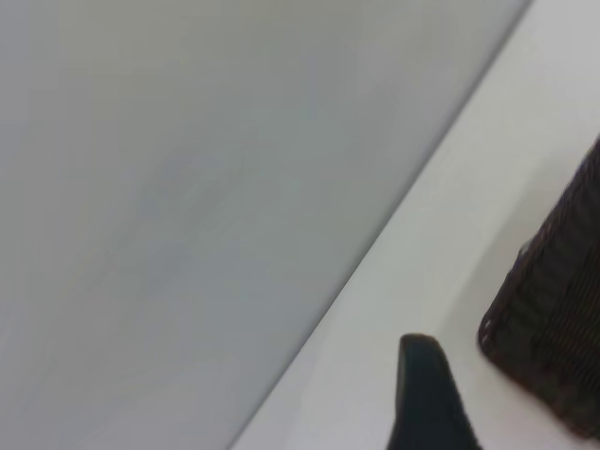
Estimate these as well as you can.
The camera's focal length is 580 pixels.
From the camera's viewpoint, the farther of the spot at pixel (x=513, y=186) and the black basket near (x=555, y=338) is the spot at pixel (x=513, y=186).
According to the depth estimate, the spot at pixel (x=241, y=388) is 0.87 metres from the camera.
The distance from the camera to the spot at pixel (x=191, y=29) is 0.58 metres.
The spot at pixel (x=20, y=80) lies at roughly 0.50 metres from the camera.
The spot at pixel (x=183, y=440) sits 0.83 metres from the camera.
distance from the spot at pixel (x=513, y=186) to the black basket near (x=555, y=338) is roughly 0.25 metres
